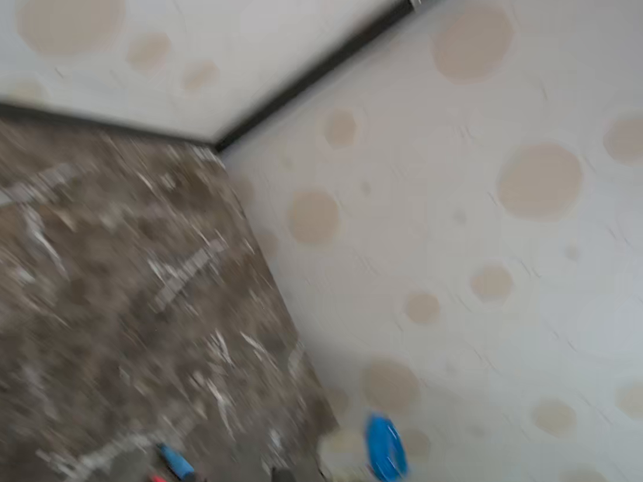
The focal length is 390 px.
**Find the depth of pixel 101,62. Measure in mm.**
about 421 mm

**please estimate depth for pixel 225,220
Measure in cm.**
about 66.0 cm

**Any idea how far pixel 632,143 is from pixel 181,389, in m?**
about 0.680 m

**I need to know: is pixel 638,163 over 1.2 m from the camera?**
no

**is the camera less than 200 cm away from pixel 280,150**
yes

